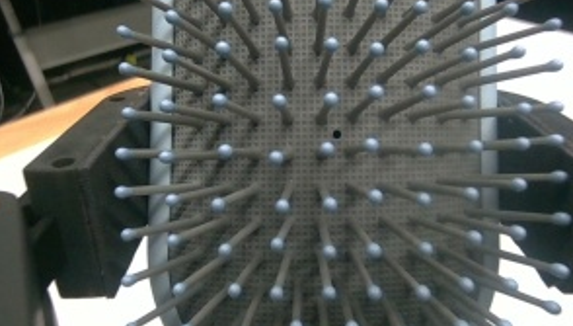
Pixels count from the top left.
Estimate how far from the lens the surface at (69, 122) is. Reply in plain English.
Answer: In this image, the depth of the surface at (69, 122) is roughly 43.3 cm.
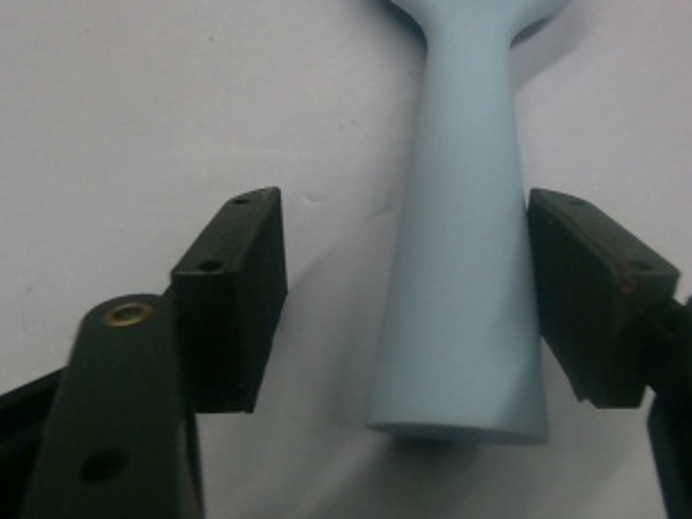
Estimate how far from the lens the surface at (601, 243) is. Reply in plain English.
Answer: In this image, the depth of the surface at (601, 243) is roughly 7.4 cm.
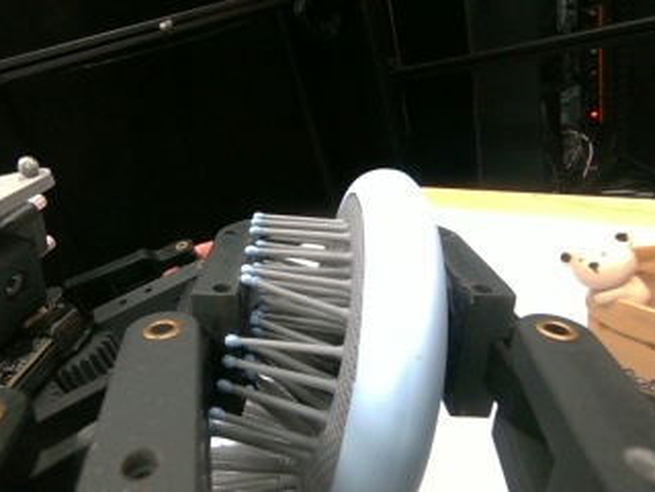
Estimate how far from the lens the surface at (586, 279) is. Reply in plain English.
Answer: In this image, the depth of the surface at (586, 279) is roughly 23.4 cm.
